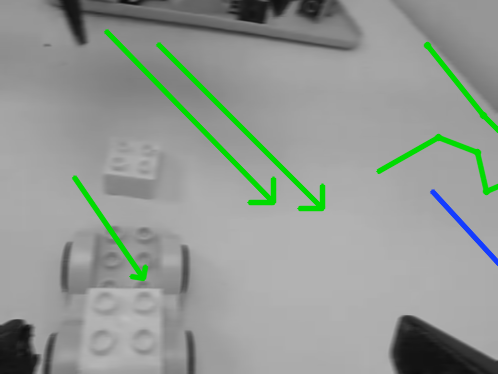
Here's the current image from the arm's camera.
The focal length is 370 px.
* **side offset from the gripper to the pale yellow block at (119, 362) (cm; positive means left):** 4
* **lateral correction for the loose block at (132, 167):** left
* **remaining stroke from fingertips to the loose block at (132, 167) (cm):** 15
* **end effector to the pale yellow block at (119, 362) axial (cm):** 3
